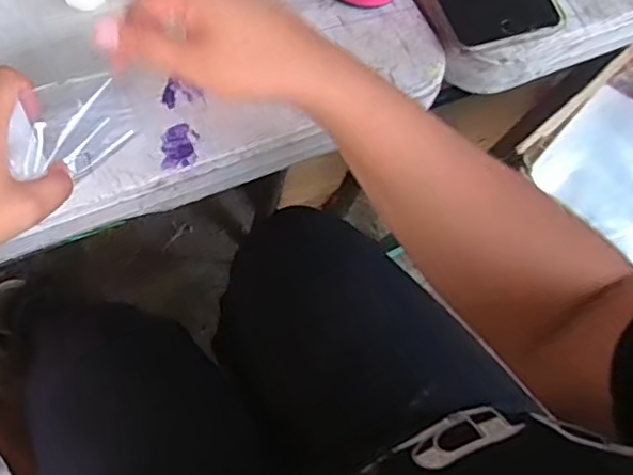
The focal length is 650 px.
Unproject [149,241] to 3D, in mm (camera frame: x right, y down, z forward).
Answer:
(-291, 7, 1108)

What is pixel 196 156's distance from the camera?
410 mm

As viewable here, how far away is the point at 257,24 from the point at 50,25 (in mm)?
191

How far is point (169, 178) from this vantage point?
0.408 m

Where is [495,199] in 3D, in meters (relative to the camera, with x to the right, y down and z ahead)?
(0.087, -0.023, 0.357)

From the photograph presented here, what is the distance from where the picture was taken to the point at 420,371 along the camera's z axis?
574 millimetres

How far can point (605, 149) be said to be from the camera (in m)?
0.790

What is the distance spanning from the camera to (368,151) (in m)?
0.353

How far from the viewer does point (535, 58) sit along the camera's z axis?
0.484 meters

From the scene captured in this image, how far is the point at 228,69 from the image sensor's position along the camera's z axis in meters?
0.325

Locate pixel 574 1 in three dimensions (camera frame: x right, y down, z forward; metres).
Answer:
(0.178, -0.170, 0.486)

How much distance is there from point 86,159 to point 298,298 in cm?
26.3

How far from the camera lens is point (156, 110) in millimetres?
413

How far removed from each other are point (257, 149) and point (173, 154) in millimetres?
56

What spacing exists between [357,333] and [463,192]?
0.859 feet

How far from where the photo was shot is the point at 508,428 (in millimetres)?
303
